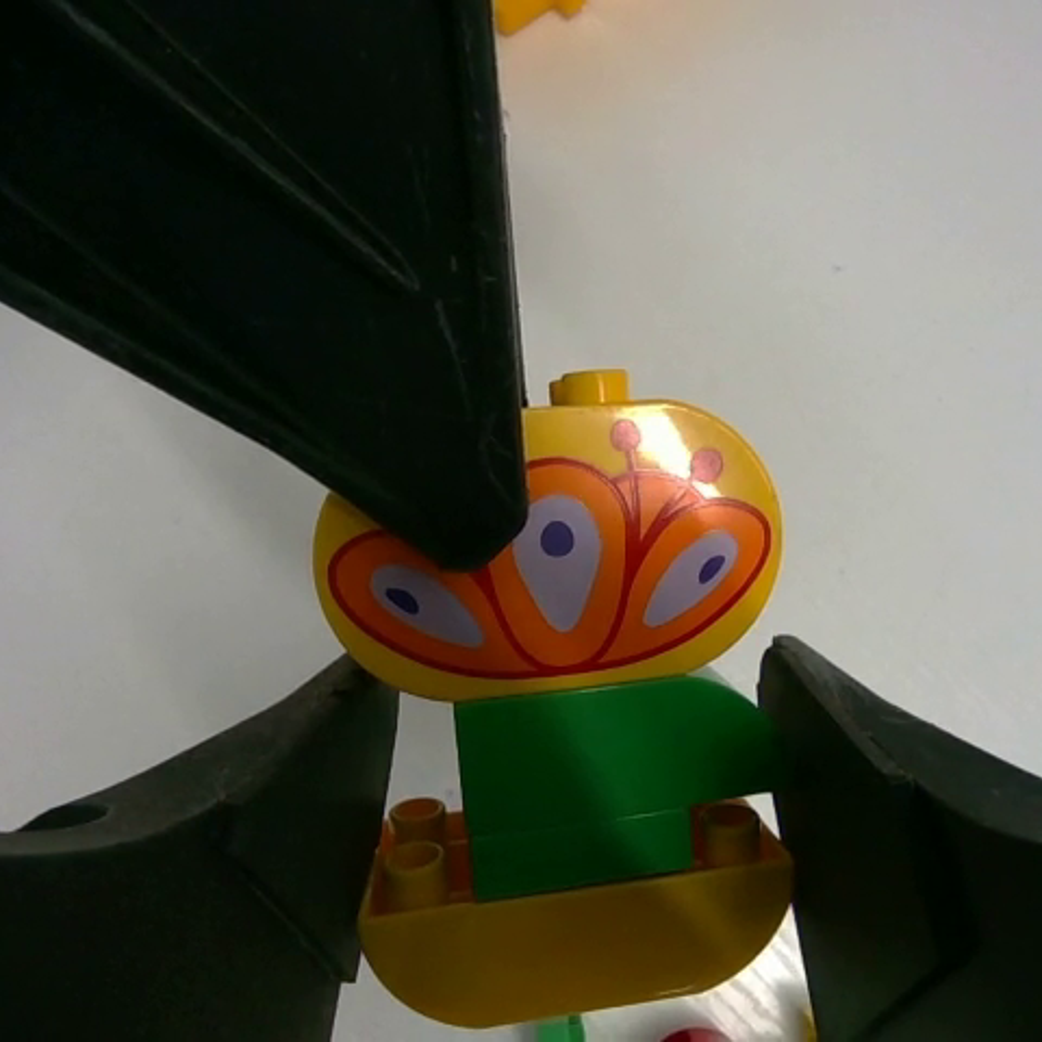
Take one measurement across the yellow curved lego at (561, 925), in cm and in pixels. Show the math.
Physical size: about 5.9 cm
Edge pixels: (359, 917), (773, 934)
Size in pixels = sqrt((773 - 359)^2 + (934 - 917)^2) = 414 px
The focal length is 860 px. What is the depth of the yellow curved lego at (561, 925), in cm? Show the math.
Distance from the camera = focal length * physical size / size in pixels = 860 * 5.9 / 414 = 12.3 cm
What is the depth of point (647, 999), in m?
0.12
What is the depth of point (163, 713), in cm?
28.3
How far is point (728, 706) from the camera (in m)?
0.12
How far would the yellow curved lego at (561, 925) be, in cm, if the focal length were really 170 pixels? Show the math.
Distance from the camera = focal length * physical size / size in pixels = 170 * 5.9 / 414 = 2.4 cm
